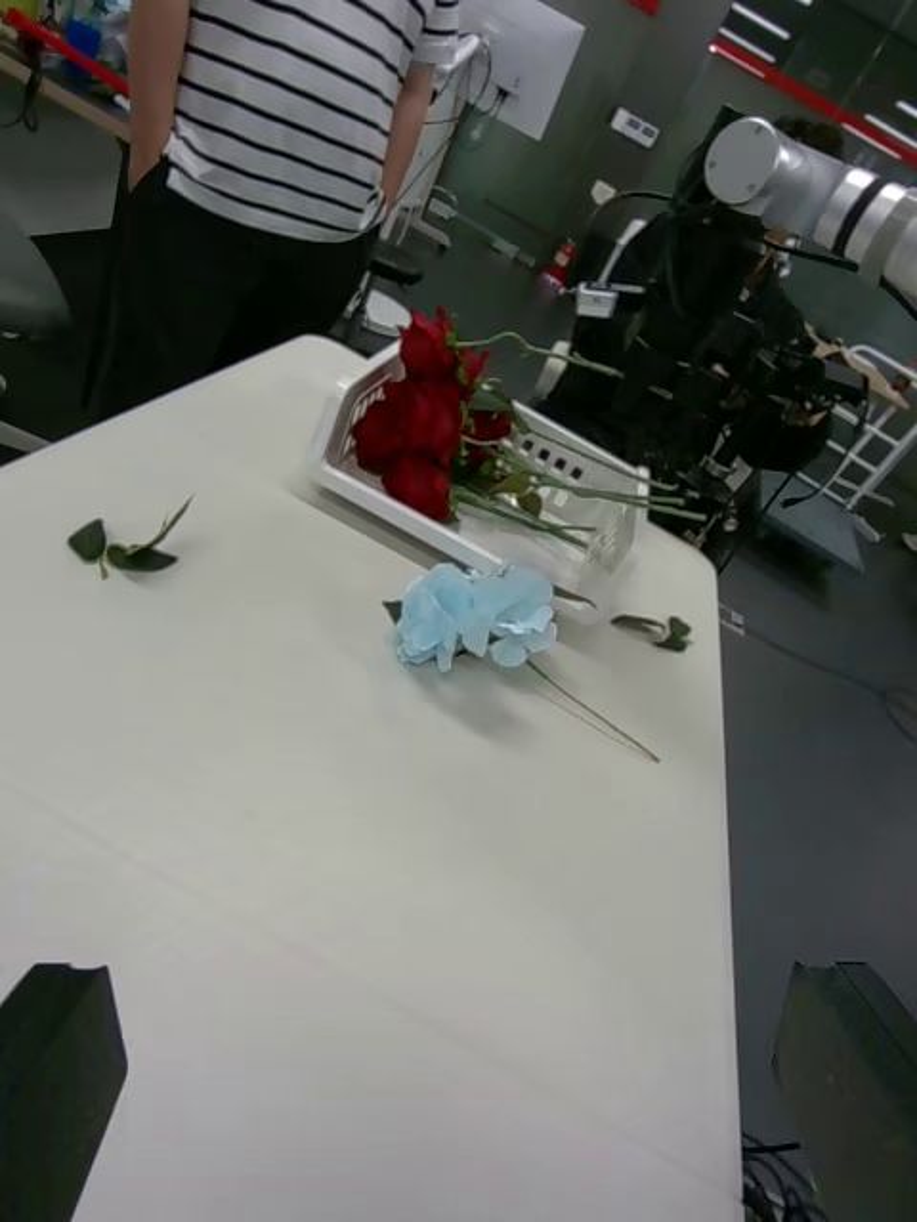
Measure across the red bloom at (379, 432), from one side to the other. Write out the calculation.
True size ≈ 8.4 cm
Edges: (376, 472), (382, 398)
Apparent size = √((382 - 376)² + (472 - 398)²) = 74 px
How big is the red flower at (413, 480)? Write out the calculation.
True size ≈ 7.3 cm
Edges: (390, 468), (447, 499)
Apparent size = √((447 - 390)² + (499 - 468)²) = 65 px
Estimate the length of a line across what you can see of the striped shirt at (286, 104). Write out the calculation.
True size ≈ 32.0 cm
Edges: (181, 86), (390, 122)
Apparent size = √((390 - 181)² + (122 - 86)²) = 212 px
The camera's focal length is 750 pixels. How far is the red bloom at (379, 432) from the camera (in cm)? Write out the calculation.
Depth = focal length · true size / apparent size = 750 · 8.4 / 74 = 85.1 cm
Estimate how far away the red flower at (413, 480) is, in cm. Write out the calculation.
Depth = focal length · true size / apparent size = 750 · 7.3 / 65 = 84.2 cm
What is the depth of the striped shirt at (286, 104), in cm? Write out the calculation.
Depth = focal length · true size / apparent size = 750 · 32.0 / 212 = 113.2 cm
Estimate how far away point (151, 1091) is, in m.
0.363
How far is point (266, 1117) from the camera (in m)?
0.374
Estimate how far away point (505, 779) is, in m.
0.623
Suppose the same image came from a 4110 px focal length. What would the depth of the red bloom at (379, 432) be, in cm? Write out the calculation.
Depth = focal length · true size / apparent size = 4110 · 8.4 / 74 = 466.5 cm
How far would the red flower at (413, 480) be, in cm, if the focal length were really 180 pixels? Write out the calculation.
Depth = focal length · true size / apparent size = 180 · 7.3 / 65 = 20.2 cm
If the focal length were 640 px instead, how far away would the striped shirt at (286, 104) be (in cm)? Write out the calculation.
Depth = focal length · true size / apparent size = 640 · 32.0 / 212 = 96.6 cm
